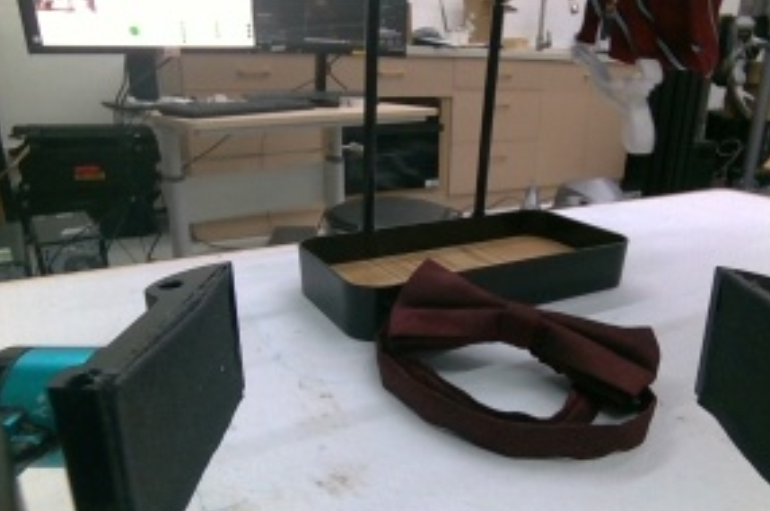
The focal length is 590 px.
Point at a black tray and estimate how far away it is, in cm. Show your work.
Position in the image: (547, 262)
Edges: (306, 293), (623, 251)
Apparent size = √((623 − 306)² + (293 − 251)²) = 320 px
True size ≈ 19.8 cm
Depth = focal length × true size ÷ apparent size = 590 × 19.8 ÷ 320 = 36.5 cm
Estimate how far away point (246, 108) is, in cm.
148.8
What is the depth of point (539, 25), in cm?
298.2
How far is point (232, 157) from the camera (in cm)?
243.1
